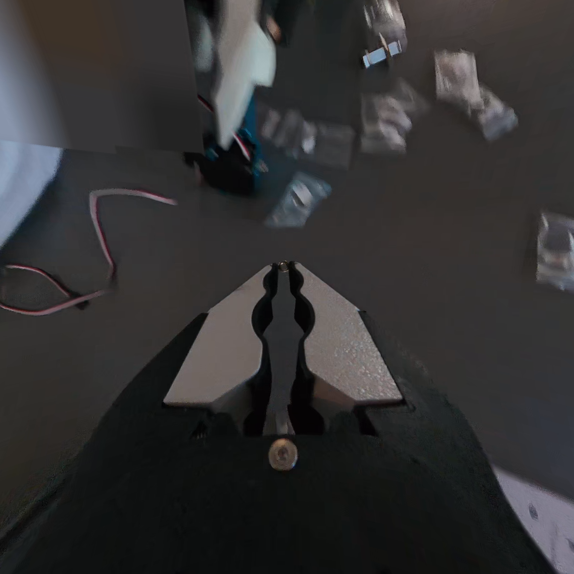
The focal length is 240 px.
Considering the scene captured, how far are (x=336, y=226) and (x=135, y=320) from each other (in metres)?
0.19

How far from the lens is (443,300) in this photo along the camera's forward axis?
0.646ft

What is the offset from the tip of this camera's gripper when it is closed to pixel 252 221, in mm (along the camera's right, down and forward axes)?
(-30, -45, 62)

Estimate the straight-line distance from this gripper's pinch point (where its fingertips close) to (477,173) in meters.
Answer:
0.21

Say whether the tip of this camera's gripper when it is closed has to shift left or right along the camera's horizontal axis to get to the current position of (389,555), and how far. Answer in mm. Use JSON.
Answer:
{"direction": "right", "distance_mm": 18}

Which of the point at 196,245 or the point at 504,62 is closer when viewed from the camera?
the point at 196,245

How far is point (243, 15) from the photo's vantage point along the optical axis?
0.417 feet

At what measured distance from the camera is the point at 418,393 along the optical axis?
6.6 cm

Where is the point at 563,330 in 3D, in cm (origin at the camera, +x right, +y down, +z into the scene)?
(21.8, 3.4, 18.9)

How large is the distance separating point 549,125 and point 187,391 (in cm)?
37.2

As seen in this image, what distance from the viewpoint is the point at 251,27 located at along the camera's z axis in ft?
0.42

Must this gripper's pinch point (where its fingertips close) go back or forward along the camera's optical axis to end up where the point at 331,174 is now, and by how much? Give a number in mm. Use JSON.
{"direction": "forward", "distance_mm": 71}

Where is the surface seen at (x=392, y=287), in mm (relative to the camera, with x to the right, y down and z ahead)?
(88, 0, 200)

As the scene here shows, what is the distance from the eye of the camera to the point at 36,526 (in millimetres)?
156

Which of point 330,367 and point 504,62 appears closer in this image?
point 330,367

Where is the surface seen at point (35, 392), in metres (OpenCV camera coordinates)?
(-0.194, 0.081, 0.185)

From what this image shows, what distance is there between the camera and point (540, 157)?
22.4cm

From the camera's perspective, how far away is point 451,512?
43 mm

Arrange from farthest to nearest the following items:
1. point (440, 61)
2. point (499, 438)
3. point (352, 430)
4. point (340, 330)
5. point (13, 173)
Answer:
1. point (440, 61)
2. point (13, 173)
3. point (499, 438)
4. point (340, 330)
5. point (352, 430)

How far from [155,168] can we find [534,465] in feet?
1.27

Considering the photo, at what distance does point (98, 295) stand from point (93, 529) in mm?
207

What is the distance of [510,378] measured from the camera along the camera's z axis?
182 millimetres

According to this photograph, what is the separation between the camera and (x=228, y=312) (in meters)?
0.10

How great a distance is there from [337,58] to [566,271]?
0.962ft

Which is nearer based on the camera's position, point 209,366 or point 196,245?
point 209,366

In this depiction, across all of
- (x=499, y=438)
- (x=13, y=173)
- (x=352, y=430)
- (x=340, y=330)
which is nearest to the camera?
(x=352, y=430)

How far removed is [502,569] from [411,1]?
442mm
